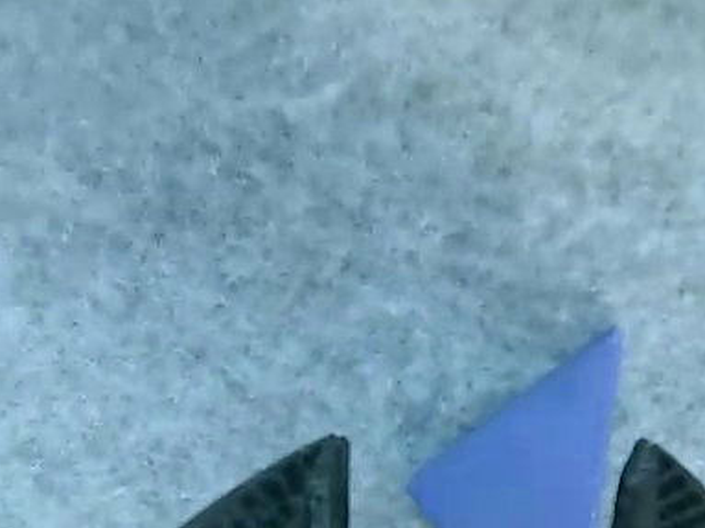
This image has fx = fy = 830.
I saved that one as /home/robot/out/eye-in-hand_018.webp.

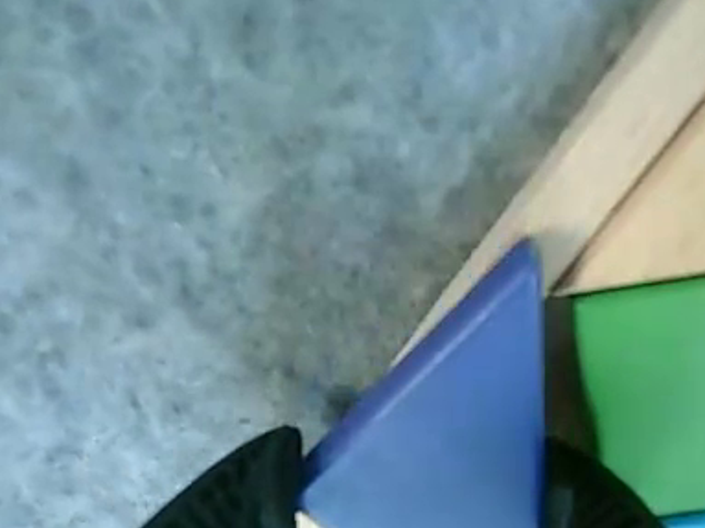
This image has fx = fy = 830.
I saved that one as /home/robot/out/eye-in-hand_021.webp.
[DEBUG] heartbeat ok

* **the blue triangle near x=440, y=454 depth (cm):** 10.7
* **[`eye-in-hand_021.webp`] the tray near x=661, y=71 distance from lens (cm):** 9.4
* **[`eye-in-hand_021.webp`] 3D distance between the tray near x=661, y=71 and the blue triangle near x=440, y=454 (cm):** 5.4
